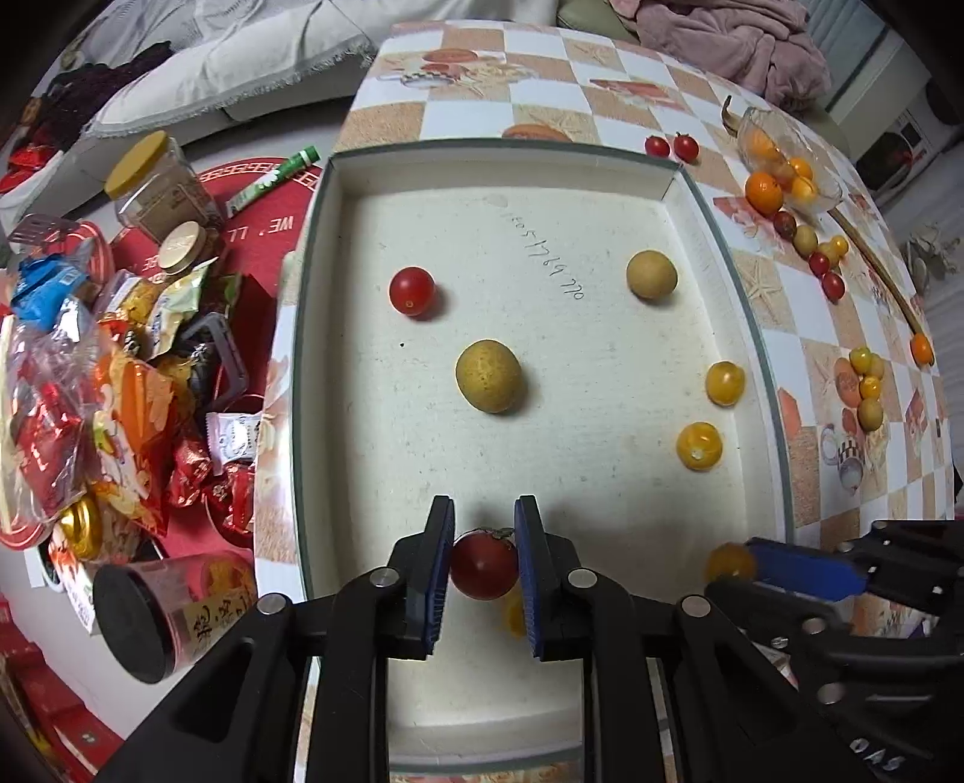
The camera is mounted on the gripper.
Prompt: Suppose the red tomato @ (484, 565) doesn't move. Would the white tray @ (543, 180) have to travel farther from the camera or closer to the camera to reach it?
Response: closer

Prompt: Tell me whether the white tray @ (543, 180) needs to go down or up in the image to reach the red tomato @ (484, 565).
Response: down

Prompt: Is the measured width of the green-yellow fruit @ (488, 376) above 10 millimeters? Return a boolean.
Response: True

